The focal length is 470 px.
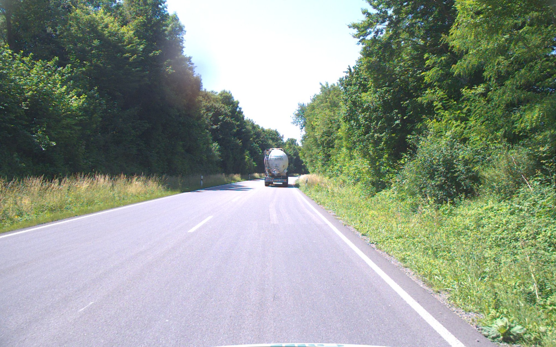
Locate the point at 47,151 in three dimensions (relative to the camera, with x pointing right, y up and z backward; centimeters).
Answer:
(-1206, 92, -2401)

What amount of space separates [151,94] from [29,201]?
983 inches

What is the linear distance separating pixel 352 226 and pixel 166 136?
33091 mm

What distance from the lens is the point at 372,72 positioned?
2062 cm

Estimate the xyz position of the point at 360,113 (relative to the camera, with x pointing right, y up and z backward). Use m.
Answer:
(4.82, 3.39, -28.99)

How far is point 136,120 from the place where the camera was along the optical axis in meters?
39.3

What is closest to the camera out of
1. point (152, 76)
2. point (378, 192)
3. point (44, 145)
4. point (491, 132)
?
point (491, 132)

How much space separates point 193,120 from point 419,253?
1634 inches

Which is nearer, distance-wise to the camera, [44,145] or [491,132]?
[491,132]

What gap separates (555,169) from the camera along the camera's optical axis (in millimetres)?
11379

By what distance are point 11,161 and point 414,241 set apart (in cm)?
1827

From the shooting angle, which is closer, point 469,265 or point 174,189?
point 469,265

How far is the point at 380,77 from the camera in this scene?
2098 centimetres

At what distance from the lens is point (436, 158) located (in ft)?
54.5

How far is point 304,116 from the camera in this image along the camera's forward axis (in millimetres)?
77192

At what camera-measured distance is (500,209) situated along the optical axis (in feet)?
40.1

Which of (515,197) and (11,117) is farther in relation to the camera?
(11,117)

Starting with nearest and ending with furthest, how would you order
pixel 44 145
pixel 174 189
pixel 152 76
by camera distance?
pixel 44 145 → pixel 174 189 → pixel 152 76

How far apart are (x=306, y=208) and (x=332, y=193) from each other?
7.94m

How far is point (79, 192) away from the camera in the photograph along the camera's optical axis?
18414mm

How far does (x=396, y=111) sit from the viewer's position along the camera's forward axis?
24.7 meters

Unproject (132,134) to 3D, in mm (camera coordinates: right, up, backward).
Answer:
(-11770, 2709, -36726)

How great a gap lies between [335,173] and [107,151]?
23.5 meters
